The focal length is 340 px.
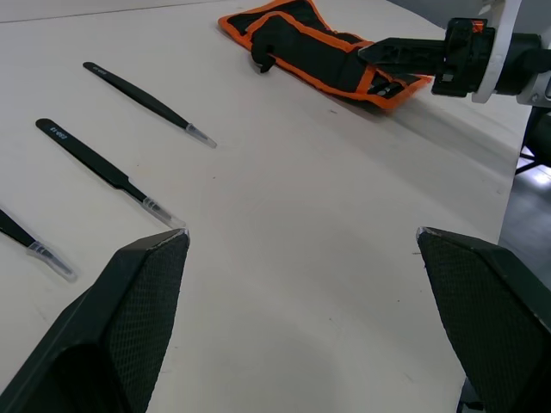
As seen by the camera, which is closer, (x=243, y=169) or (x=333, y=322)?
(x=333, y=322)

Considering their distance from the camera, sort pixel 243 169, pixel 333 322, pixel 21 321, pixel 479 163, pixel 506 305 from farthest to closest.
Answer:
pixel 479 163
pixel 243 169
pixel 333 322
pixel 21 321
pixel 506 305

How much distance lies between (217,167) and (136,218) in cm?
6.2

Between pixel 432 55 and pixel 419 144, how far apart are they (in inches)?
2.96

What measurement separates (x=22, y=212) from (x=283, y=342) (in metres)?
0.14

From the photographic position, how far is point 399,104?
12.70 inches

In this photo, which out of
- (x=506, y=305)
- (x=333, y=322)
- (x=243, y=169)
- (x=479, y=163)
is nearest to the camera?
(x=506, y=305)

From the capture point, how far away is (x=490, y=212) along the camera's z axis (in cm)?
26.6

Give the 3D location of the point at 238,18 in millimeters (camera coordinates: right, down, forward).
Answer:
(-38, -197, 355)

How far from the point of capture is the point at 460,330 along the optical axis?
0.08m

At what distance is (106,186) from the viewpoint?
0.18m

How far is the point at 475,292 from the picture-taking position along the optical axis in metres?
0.07

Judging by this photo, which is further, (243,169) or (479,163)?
(479,163)

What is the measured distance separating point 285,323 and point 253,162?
0.364 ft

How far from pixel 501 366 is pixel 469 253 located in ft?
0.08

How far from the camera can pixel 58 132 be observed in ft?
0.65

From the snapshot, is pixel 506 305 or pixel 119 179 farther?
pixel 119 179

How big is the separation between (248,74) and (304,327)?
23.8cm

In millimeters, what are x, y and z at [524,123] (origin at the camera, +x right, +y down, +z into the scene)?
(309, -101, 414)

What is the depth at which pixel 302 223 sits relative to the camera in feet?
0.66

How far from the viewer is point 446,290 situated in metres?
0.09

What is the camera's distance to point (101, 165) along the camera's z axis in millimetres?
188

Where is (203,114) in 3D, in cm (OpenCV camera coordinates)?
(-5.3, -6.7, 24.9)
